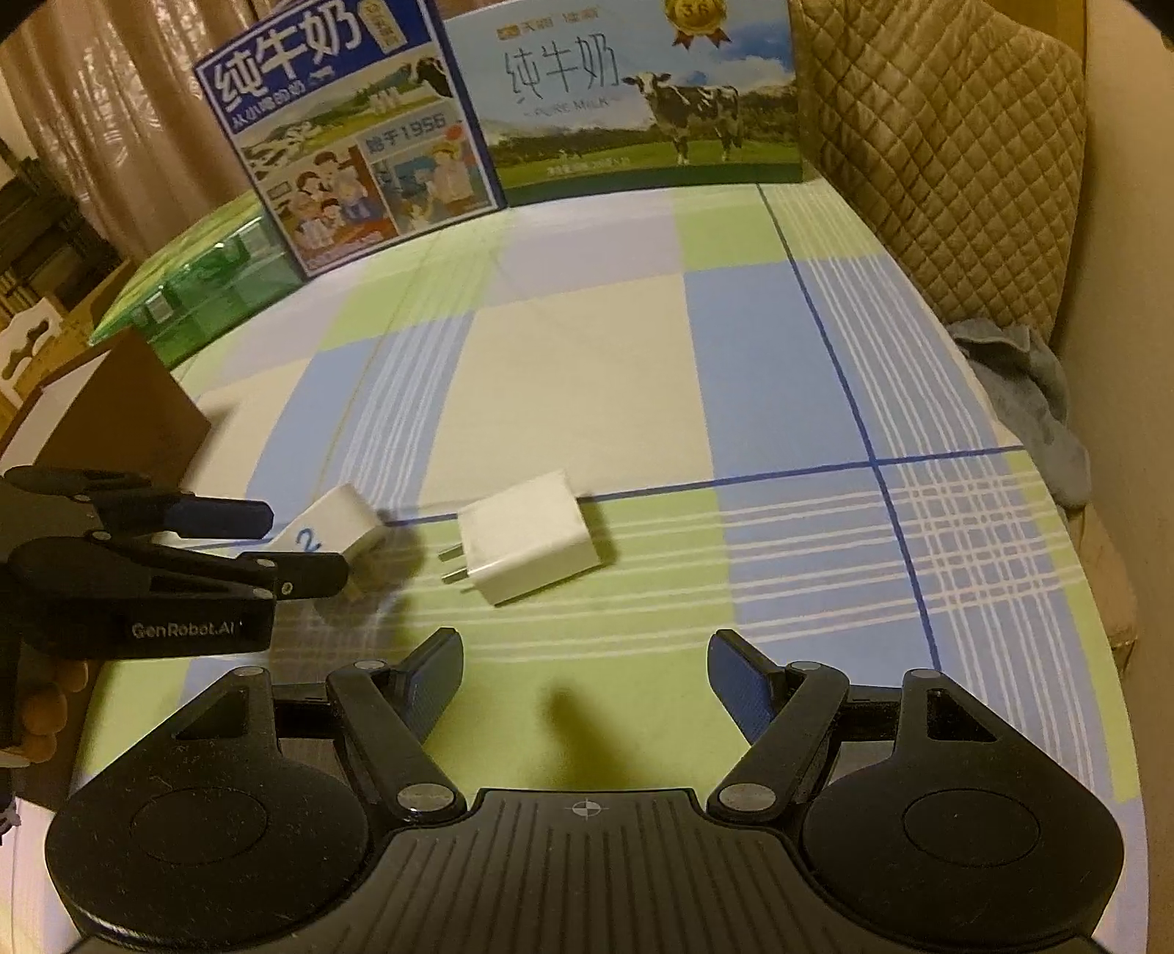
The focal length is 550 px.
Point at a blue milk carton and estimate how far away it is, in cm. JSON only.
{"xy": [344, 139], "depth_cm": 37.8}
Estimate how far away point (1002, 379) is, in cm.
54.7
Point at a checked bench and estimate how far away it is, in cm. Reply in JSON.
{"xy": [587, 382], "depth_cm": 29.8}
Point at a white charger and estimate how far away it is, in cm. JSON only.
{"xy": [529, 539], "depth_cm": 21.8}
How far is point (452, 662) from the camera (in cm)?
12.4
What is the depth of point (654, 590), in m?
0.220
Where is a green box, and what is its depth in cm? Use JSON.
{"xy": [205, 282], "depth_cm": 42.6}
